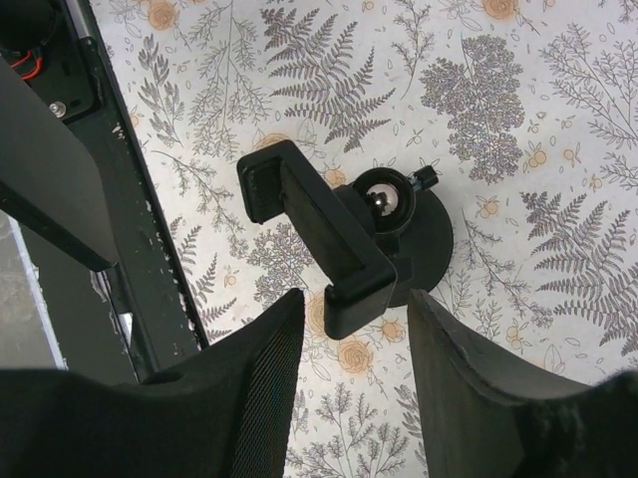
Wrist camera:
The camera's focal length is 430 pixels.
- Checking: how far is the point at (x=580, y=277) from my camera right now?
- 0.338 m
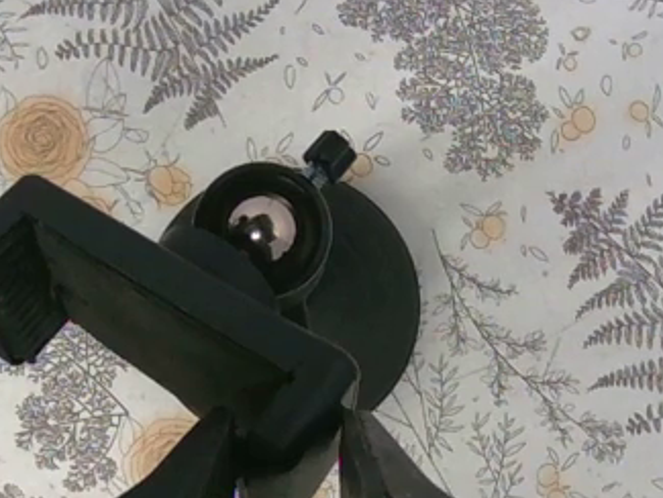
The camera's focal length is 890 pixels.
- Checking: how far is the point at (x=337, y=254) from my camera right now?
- 0.354 m
